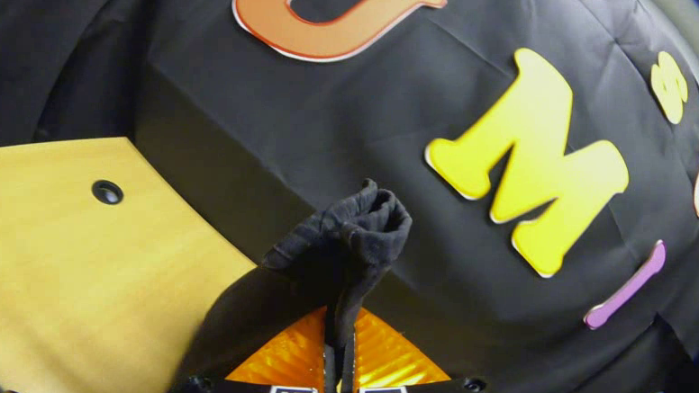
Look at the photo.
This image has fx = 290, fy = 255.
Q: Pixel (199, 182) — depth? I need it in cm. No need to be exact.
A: Around 41 centimetres
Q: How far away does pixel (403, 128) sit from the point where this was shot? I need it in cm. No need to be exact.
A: Around 36 centimetres
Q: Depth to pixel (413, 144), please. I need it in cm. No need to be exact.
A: Around 36 centimetres
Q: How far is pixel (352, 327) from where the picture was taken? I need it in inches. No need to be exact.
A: Around 4 inches
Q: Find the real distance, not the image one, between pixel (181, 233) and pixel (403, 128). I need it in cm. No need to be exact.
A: Around 37 centimetres
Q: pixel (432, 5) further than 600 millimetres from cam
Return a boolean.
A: False
